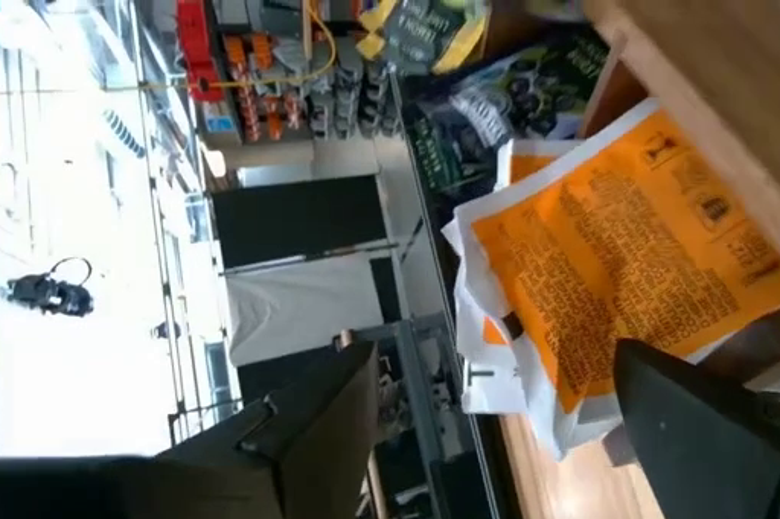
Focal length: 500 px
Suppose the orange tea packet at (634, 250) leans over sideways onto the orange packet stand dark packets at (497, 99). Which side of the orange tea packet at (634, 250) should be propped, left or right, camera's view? left
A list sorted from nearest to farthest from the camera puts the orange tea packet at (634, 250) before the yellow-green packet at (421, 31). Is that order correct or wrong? correct
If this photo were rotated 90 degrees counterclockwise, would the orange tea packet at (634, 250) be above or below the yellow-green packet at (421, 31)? above
